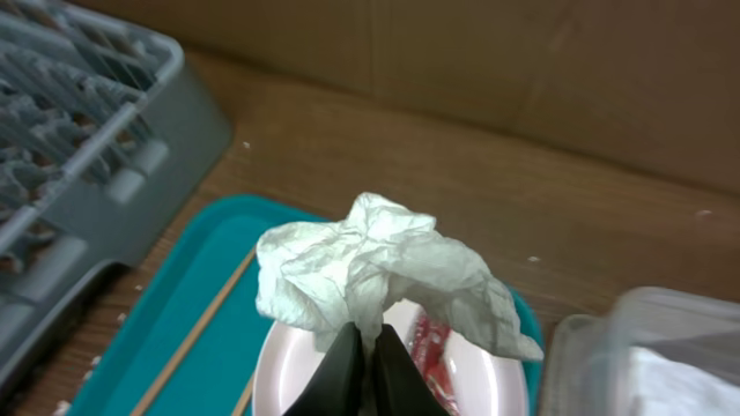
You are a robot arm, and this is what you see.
How far must the jaws travel forward to reach the level of the chopstick at x=212, y=310, in centimeters? Answer in JSON.
Answer:
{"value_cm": 16}
pointing at the teal tray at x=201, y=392: required horizontal and vertical move
Answer in centimeters. Answer in JSON. Count left and up as positive.
Answer:
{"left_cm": 12, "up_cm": -17}
Is the gripper going to be short of the teal tray even after moving 20 cm in the direction it points? Answer in JSON.
Answer:
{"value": false}
How far to the side of the end effector does the chopstick at x=212, y=310 lie, in centimeters? Answer in JSON. Use signs: + is left.
Answer:
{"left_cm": 12}
